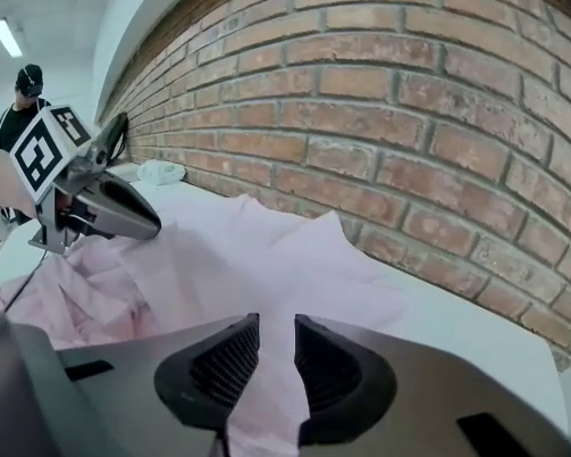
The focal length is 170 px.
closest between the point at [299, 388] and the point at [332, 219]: the point at [299, 388]
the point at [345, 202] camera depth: 10.9 inches
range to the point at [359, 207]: 10.5 inches
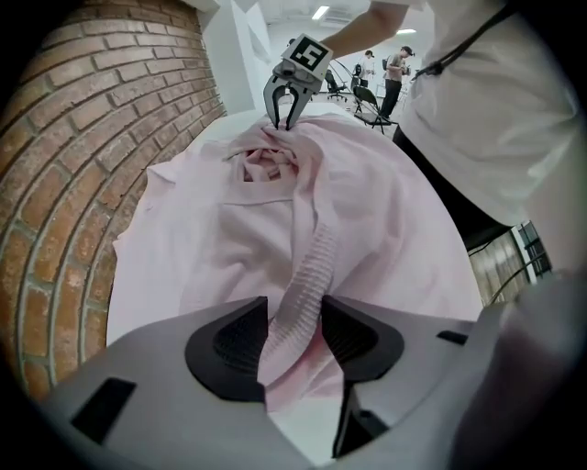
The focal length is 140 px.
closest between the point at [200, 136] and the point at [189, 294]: the point at [189, 294]
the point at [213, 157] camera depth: 10.1 inches
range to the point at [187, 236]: 6.4 inches
